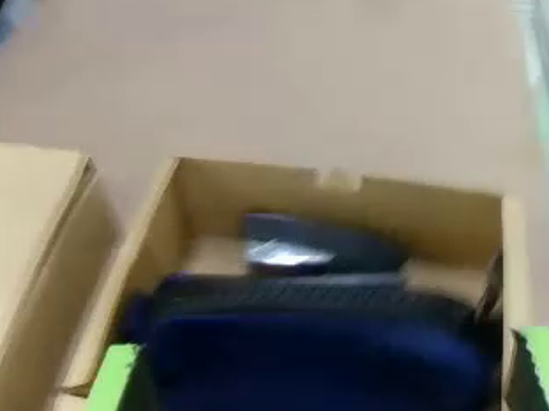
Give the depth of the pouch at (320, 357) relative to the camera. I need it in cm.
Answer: 33.8
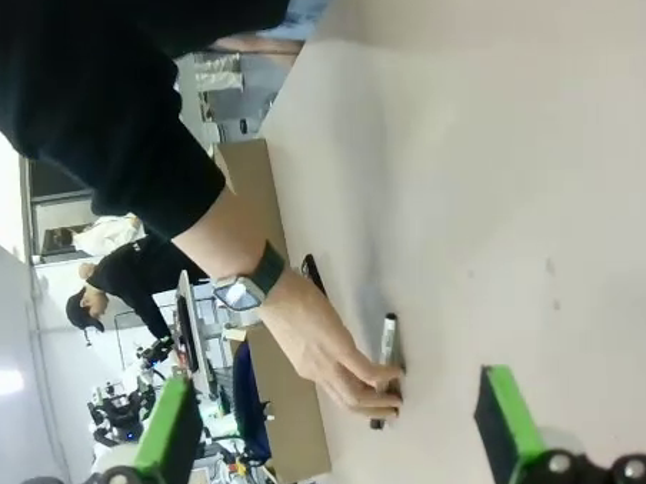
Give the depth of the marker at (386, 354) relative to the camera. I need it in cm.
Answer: 49.5
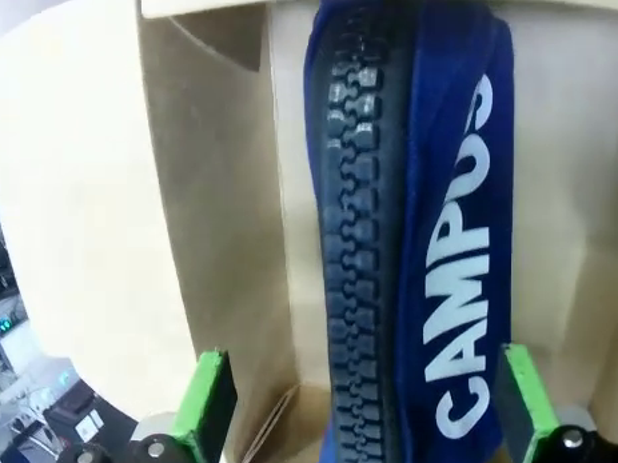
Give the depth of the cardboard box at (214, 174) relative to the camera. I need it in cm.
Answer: 19.3
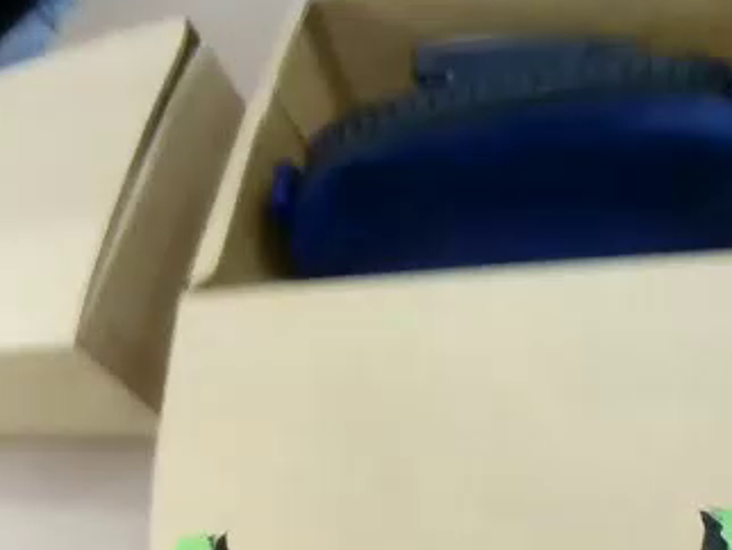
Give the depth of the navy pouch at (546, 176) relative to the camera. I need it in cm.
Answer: 29.3
